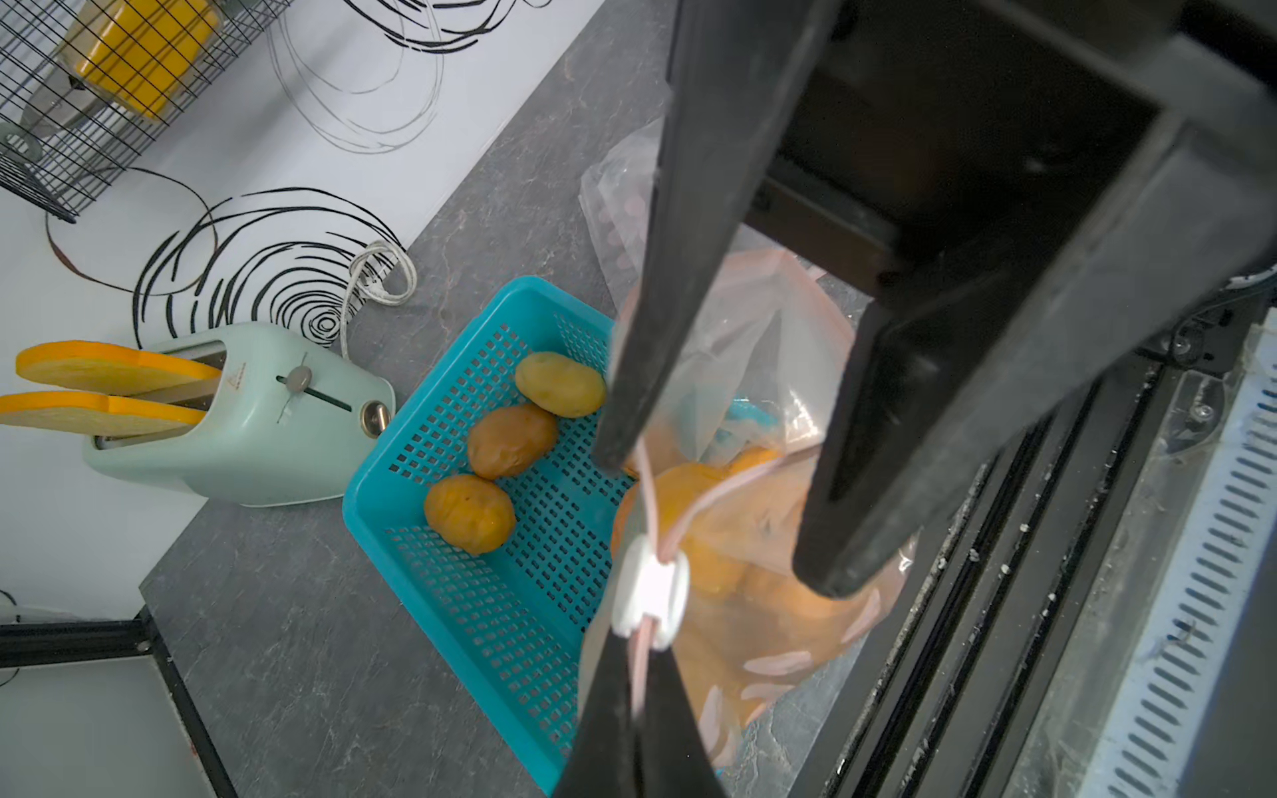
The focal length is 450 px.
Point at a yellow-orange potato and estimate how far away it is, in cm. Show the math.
Pixel: (512, 439)
Edges: (467, 448), (556, 433)
Span in pixels = √((556 − 467)² + (448 − 433)²) = 90 px
True span ≈ 8.4 cm
Distance = focal length × true span ÷ span in pixels = 450 × 8.4 ÷ 90 = 42.0 cm
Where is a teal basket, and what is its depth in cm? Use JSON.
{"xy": [503, 608], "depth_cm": 38.7}
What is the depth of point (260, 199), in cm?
51.1
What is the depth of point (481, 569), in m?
0.42
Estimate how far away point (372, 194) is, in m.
0.59
